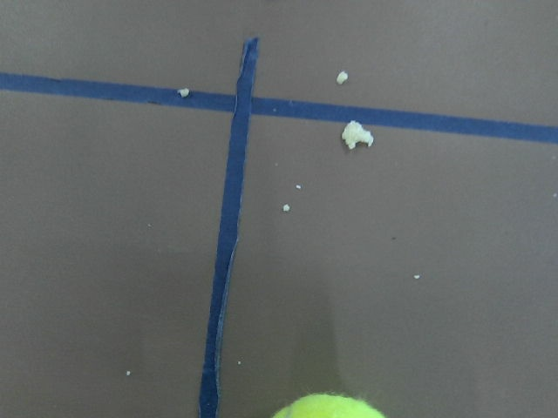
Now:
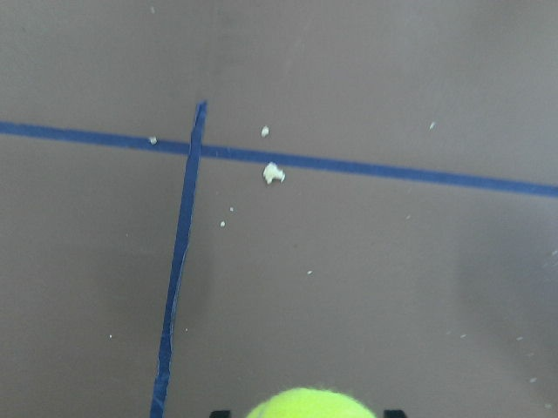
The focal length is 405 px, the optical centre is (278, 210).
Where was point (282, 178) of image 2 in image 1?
[369, 142]
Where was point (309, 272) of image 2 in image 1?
[417, 276]
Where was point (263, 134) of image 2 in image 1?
[339, 82]
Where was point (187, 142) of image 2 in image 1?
[232, 94]
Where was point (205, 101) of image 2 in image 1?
[256, 38]
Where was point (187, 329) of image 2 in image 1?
[239, 362]
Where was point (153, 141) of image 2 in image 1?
[183, 93]
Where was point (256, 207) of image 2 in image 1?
[333, 184]
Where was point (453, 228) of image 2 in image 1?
out of view
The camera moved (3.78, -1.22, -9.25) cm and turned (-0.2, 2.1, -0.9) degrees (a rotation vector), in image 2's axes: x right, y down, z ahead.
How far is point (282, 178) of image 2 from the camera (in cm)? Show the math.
Same point in image 1: (369, 142)
Lens distortion: small
Corrected for the turn = (369, 142) rotated by (0.2, -2.1, 0.9) degrees = (355, 142)
Parallax in x = 355 - 282 = 73 px
Pixels from centre = 355 - 278 = 77 px
Depth = (focal length × move right - pixels from centre × move ahead) / parallax = (405 × 3.78 - 77 × (-9.25)) / 73 = (1530.9 - (-712.25)) / 73 = 2243.15 / 73 = 30.7 cm
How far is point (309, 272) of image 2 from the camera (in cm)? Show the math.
Same point in image 1: (417, 276)
Lens distortion: small
Corrected for the turn = (417, 276) rotated by (0.2, -2.1, 0.9) degrees = (400, 276)
Parallax in x = 400 - 309 = 91 px
Pixels from centre = 400 - 278 = 122 px
Depth = (focal length × move right - pixels from centre × move ahead) / parallax = (405 × 3.78 - 122 × (-9.25)) / 91 = (1530.9 - (-1128.5)) / 91 = 2659.4 / 91 = 29.2 cm
